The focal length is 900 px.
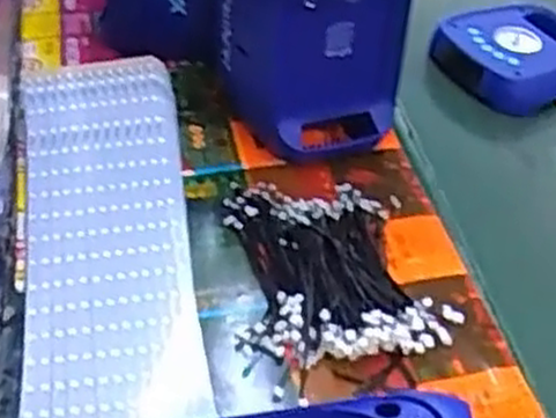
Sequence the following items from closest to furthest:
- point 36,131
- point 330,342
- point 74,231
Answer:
point 330,342
point 74,231
point 36,131

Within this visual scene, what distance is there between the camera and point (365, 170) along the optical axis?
863mm

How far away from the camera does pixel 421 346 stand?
71.5 cm

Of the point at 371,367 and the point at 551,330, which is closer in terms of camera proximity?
the point at 371,367

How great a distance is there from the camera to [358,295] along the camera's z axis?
0.734 m

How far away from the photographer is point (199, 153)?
0.886 metres

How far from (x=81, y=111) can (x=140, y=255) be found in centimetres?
18.4

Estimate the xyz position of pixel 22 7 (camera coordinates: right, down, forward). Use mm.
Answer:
(-291, -230, 1023)

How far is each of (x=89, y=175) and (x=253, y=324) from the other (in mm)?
216

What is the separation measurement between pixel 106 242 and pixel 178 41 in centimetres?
25.7

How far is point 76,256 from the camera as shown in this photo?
0.759 metres

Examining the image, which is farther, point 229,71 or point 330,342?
point 229,71

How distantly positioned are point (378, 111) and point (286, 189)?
11.4 cm

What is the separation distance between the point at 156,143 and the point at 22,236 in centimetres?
15.1

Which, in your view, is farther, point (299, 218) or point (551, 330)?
point (551, 330)

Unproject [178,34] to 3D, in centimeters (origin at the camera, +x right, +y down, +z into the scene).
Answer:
(-10.3, -18.0, 92.2)

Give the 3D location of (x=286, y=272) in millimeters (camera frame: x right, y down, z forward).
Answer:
(7, 52, 767)

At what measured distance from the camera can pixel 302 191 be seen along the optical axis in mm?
845

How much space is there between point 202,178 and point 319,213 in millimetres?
124

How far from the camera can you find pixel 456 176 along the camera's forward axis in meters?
0.976

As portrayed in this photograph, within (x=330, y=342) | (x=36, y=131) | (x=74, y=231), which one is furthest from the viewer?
(x=36, y=131)

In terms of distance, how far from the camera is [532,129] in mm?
938

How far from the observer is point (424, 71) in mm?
1023
